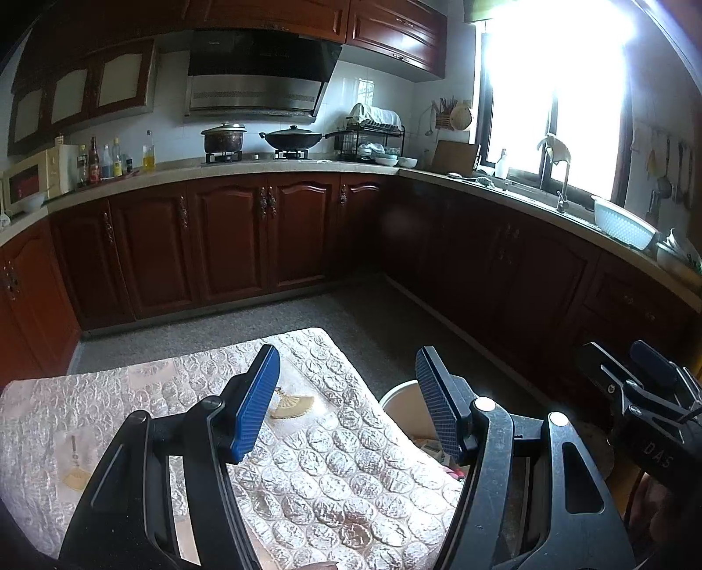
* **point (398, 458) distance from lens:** 0.28 metres
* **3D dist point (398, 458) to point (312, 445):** 0.11 metres
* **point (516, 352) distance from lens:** 1.07 metres
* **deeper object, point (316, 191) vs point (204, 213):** point (316, 191)
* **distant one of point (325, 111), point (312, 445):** point (325, 111)
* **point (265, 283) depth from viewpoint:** 1.45 metres
